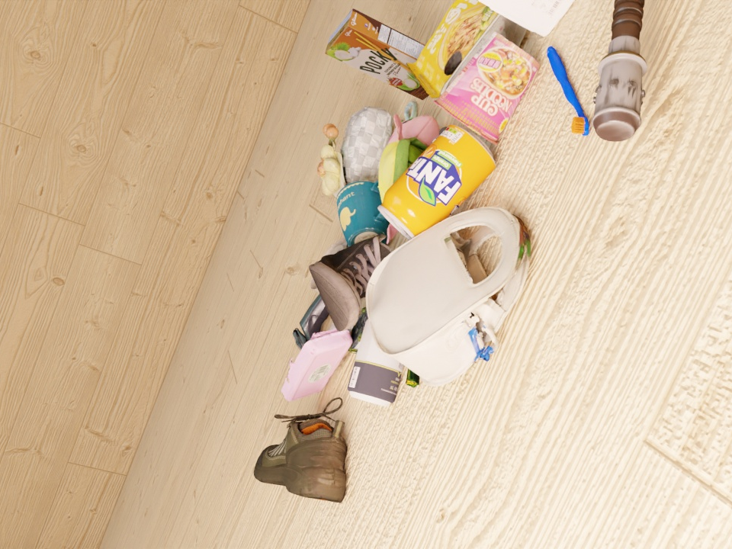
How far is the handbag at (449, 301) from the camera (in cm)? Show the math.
Opposite edges: (449, 216), (448, 383)
Real span across the view ≈ 18.6 cm
Span in the image = √((449 − 448)² + (383 − 216)²) = 167 px
Focal length ≈ 700 px
Distance = focal length × real span / span in the image = 700 × 18.6 / 167 = 78.0 cm
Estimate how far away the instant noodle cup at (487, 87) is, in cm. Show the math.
Opposite edges: (520, 47), (464, 124)
Real span across the view ≈ 11.8 cm
Span in the image = √((520 − 464)² + (124 − 47)²) = 95 px
Distance = focal length × real span / span in the image = 700 × 11.8 / 95 = 86.9 cm
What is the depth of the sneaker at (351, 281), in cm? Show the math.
Opposite edges: (314, 285), (390, 251)
Real span across the view ≈ 11.3 cm
Span in the image = √((390 − 314)² + (285 − 251)²) = 83 px
Distance = focal length × real span / span in the image = 700 × 11.3 / 83 = 95.3 cm
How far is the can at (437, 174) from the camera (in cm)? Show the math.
Opposite edges: (479, 139), (395, 228)
Real span across the view ≈ 15.2 cm
Span in the image = √((479 − 395)² + (228 − 139)²) = 122 px
Distance = focal length × real span / span in the image = 700 × 15.2 / 122 = 87.2 cm
